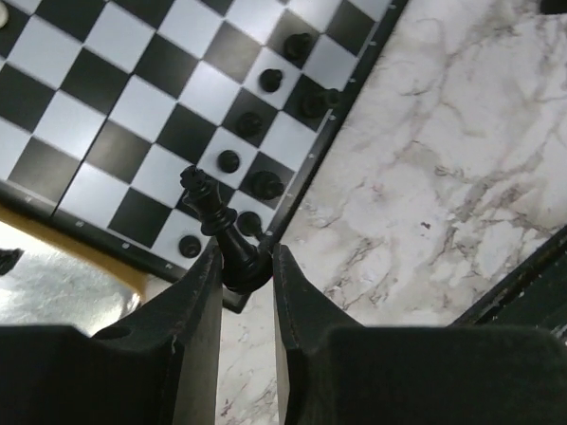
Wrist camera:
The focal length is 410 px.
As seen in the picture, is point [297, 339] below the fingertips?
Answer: Yep.
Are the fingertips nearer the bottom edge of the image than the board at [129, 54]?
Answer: Yep.
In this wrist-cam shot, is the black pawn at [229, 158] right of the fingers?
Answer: Nope
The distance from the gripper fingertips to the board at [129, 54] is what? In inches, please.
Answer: 6.9 inches.
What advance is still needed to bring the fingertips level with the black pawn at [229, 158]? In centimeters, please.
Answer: 12.0 centimeters along the approach axis.
